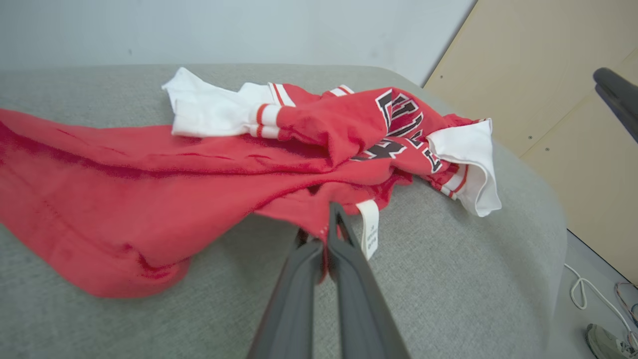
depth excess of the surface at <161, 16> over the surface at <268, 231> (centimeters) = 24.7
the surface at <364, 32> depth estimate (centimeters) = 71.6
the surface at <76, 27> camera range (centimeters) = 33.9
